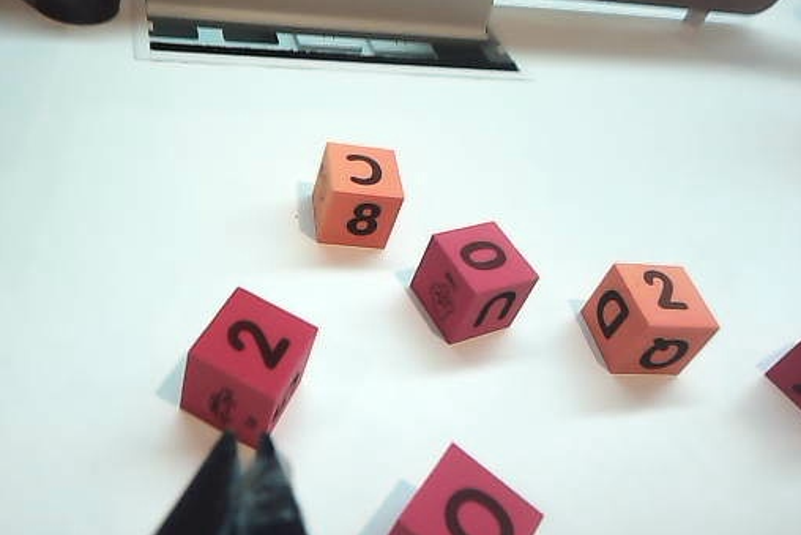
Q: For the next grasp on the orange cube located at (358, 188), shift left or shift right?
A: right
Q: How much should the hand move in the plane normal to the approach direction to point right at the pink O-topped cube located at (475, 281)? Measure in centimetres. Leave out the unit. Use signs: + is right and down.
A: [10.3, 18.5]
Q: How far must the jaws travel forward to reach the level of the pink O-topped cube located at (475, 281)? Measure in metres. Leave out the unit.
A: 0.280
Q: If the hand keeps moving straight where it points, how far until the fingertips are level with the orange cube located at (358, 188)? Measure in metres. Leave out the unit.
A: 0.343
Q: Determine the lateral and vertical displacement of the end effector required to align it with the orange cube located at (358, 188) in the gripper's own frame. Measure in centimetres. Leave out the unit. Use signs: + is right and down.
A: [3.5, 15.8]
